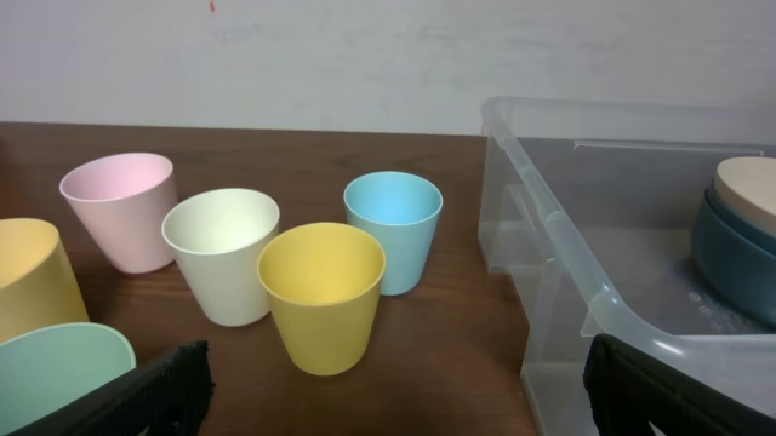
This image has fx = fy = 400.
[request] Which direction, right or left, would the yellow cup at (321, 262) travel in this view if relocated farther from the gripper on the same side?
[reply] Left
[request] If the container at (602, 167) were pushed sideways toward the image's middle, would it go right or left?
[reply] Left
